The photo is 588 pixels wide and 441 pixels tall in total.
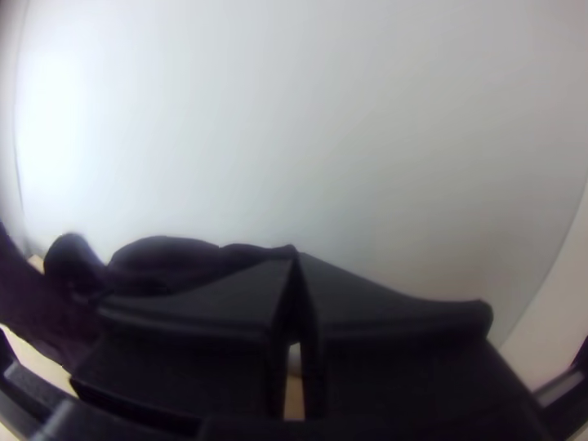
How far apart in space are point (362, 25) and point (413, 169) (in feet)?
0.885

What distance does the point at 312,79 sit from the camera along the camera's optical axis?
432 mm

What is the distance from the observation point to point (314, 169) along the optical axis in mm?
492

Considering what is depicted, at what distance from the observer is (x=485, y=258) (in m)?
0.502

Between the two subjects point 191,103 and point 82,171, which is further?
point 82,171

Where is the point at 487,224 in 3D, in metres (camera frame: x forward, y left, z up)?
(0.473, -0.391, -0.021)

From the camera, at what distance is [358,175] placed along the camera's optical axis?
0.483 meters

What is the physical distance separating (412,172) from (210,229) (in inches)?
16.47

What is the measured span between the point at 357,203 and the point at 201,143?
1.046 ft

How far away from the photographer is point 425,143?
43.9 cm

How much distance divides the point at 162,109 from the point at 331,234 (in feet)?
1.395

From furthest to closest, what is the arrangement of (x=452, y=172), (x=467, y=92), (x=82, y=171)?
(x=82, y=171), (x=452, y=172), (x=467, y=92)

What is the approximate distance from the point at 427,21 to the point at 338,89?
211 millimetres

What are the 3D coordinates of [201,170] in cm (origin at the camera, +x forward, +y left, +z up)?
(53.2, 18.5, 9.7)

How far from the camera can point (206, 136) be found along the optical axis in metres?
0.503

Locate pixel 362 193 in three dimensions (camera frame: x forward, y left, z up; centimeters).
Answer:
(49.4, -12.3, 4.7)

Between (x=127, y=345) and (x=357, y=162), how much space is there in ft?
1.555

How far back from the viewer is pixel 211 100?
47.6 centimetres

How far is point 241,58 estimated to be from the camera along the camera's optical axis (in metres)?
0.437

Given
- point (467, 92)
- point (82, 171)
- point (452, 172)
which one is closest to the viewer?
point (467, 92)

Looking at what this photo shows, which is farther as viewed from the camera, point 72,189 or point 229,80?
point 72,189

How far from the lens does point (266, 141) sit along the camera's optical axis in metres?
0.488

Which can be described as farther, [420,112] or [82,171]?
[82,171]
